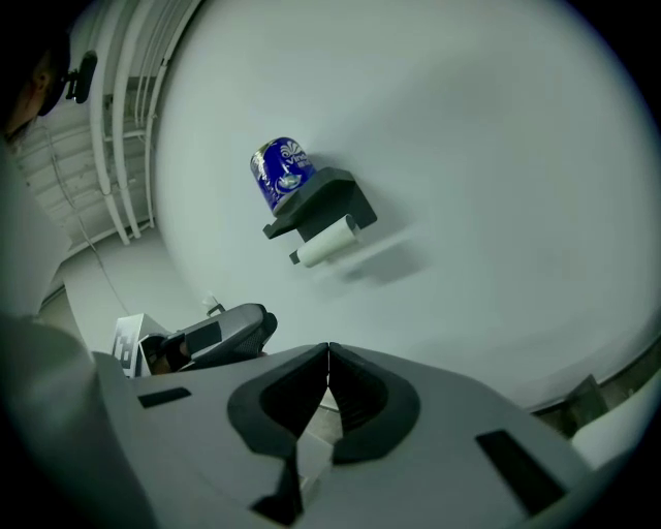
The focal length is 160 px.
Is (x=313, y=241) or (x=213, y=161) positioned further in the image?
(x=213, y=161)

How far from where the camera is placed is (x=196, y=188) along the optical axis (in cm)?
51.5

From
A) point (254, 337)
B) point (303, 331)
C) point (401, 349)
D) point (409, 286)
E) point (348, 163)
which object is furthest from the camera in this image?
point (303, 331)

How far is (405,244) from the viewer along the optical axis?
0.26 m

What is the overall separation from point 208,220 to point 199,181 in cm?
17.0

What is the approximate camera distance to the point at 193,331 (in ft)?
0.34

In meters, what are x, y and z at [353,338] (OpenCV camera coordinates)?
(0.066, 0.212, 0.425)

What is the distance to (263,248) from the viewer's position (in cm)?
44.4

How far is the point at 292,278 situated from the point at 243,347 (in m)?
0.33

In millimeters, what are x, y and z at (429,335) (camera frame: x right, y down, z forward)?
(223, 160, 304)

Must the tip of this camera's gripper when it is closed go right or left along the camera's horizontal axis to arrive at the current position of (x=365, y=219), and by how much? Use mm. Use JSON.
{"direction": "right", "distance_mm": 67}

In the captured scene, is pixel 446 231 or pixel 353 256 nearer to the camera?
pixel 446 231

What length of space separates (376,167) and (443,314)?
0.30m

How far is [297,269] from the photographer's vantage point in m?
0.41

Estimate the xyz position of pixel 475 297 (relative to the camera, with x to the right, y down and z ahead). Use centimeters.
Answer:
(26.6, 5.9, 22.4)

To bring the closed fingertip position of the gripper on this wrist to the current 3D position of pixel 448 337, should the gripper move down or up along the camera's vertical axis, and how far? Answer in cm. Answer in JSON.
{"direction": "down", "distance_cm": 10.8}

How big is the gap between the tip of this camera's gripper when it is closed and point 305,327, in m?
0.45

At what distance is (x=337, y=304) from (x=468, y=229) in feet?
1.06

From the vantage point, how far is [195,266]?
930 millimetres

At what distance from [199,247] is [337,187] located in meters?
0.91

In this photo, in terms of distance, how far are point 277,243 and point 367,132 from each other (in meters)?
0.33

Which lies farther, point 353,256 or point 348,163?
point 353,256

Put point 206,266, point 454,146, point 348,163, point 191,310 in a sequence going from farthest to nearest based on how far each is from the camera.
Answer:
point 191,310 → point 206,266 → point 348,163 → point 454,146

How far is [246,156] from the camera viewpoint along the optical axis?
12.99 inches

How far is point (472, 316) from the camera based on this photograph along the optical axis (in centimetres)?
23.9

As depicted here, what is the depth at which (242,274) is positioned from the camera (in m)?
0.58

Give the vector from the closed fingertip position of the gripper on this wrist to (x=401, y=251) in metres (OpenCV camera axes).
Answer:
(0.132, -0.077, 0.157)
